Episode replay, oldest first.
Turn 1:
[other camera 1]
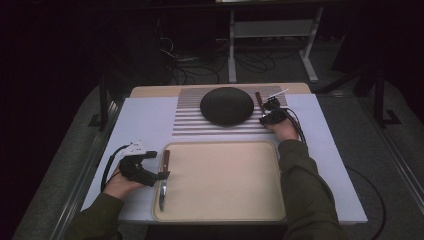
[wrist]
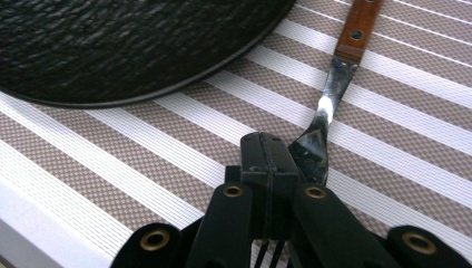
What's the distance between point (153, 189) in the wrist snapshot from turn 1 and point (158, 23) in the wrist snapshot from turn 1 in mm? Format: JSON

{"estimate_mm": 89}

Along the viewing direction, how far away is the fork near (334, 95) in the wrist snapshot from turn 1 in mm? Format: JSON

{"estimate_mm": 119}

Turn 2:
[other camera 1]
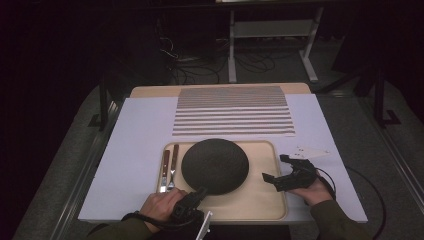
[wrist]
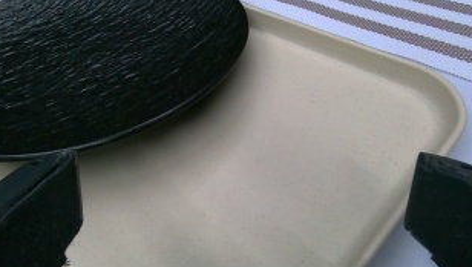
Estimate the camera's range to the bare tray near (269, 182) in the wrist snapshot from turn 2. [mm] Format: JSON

{"estimate_mm": 155}

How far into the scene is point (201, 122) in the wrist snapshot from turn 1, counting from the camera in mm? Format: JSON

{"estimate_mm": 123}

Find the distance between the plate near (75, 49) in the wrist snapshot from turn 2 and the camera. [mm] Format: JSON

{"estimate_mm": 221}

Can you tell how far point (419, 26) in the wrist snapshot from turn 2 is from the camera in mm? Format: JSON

{"estimate_mm": 220}

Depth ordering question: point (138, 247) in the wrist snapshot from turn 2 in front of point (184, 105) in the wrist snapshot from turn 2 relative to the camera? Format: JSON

{"estimate": true}

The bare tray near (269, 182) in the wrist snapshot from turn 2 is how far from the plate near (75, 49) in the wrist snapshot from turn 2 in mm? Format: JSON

{"estimate_mm": 163}

